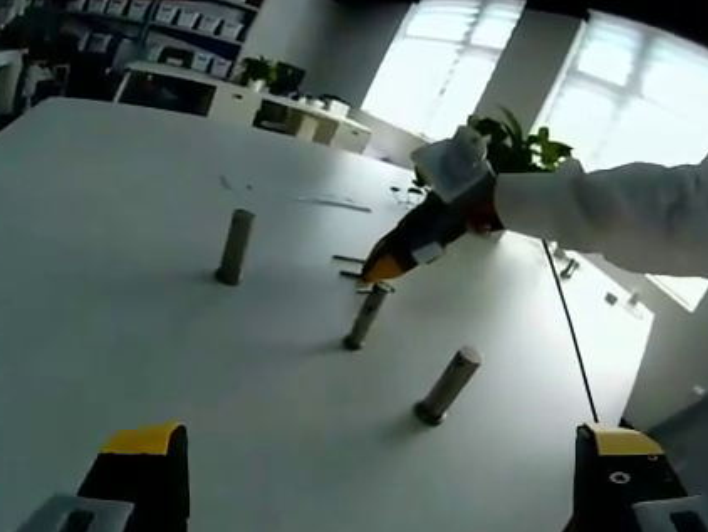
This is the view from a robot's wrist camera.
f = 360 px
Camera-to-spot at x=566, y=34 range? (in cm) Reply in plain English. The estimated depth of the spot at x=566, y=34 from the camera is 215.5cm.
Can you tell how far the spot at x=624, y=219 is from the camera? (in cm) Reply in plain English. From the lens, the spot at x=624, y=219 is about 25.9cm away.
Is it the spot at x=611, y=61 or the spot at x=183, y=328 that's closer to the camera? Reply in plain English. In the depth comparison of the spot at x=611, y=61 and the spot at x=183, y=328, the closer one is the spot at x=183, y=328.
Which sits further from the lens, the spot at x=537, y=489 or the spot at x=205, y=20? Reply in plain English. In this photo, of the spot at x=205, y=20 and the spot at x=537, y=489, the more distant one is the spot at x=205, y=20.
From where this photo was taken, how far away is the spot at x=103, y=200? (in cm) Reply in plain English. The z-distance from the camera to the spot at x=103, y=200 is 33.5cm.
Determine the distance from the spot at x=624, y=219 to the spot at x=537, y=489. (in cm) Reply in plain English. The direct distance between the spot at x=624, y=219 and the spot at x=537, y=489 works out to 25.2cm.
